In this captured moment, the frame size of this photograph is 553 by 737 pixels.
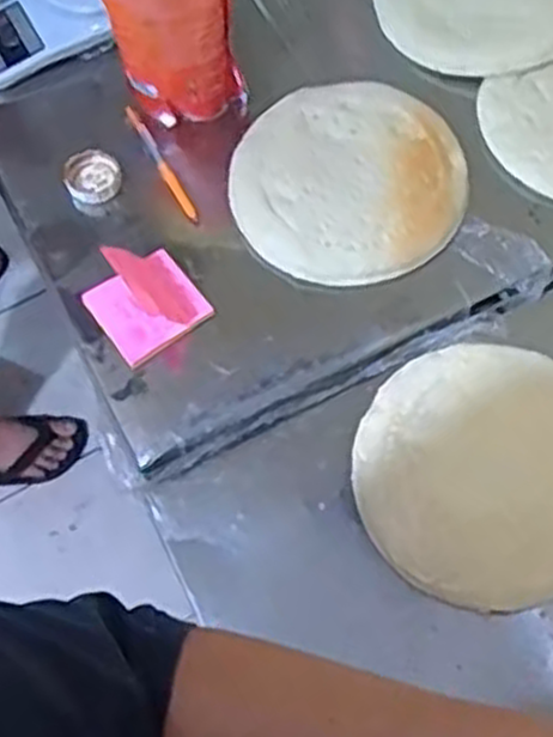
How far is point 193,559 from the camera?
701 millimetres

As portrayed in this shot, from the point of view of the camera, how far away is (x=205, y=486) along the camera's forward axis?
0.710m

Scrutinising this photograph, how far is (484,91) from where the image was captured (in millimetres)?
816

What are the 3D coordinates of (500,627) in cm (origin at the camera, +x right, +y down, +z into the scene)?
(15.7, 18.2, 64.8)

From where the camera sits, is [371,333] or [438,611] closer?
[438,611]

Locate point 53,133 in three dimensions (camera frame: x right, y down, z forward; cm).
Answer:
(-21.0, -22.2, 89.0)

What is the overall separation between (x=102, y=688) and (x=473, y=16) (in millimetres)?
714

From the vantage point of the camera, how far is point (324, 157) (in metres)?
0.775

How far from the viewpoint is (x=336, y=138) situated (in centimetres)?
78.6

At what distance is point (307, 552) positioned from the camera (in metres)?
0.682

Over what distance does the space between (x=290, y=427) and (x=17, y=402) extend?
955 mm

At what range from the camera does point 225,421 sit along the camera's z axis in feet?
2.374

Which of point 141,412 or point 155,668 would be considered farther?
point 141,412

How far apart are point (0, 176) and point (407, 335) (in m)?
0.398

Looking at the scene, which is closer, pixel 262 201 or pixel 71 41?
pixel 262 201

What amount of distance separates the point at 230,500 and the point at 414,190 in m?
0.290

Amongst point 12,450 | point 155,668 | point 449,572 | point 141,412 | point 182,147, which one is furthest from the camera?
point 12,450

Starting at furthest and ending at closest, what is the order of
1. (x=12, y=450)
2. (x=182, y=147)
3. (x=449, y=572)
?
1. (x=12, y=450)
2. (x=182, y=147)
3. (x=449, y=572)

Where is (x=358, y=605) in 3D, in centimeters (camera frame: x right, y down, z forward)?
(5.9, 17.0, 66.9)

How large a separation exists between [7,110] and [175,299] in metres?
0.282

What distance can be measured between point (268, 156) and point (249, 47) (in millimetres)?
135

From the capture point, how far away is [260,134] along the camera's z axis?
80.3 centimetres

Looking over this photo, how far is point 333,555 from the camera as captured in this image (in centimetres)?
67.9
